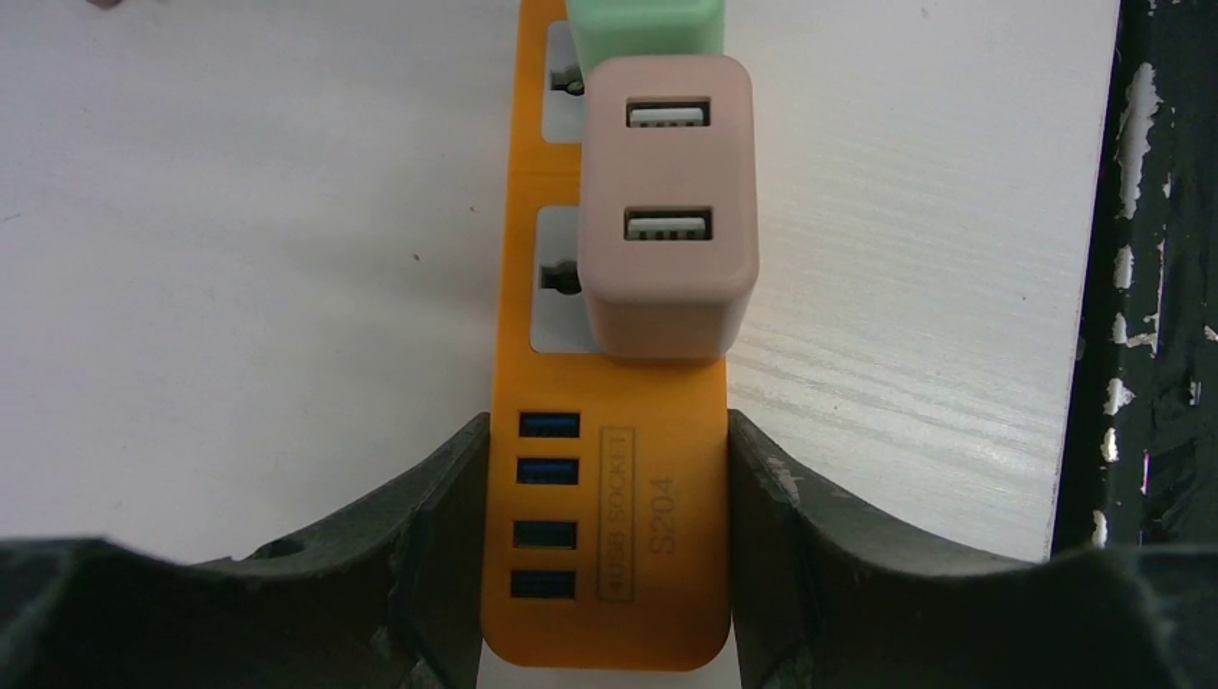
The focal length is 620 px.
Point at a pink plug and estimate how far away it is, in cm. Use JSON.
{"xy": [665, 201], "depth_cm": 8.8}
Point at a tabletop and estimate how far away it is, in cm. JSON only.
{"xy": [217, 216], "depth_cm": 18.0}
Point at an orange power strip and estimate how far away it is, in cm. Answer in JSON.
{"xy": [609, 561], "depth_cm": 11.9}
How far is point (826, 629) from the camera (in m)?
0.073
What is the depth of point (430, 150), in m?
0.180
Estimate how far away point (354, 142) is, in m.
0.183
